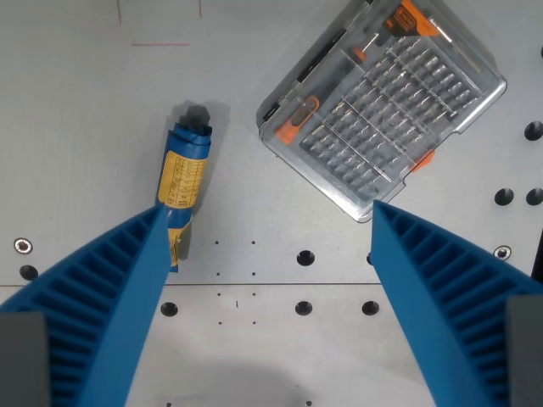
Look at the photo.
(1) At which pixel can you see a grey table, and how far away, in centimeters? Answer in JSON.
Solution: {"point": [84, 110], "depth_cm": 44}
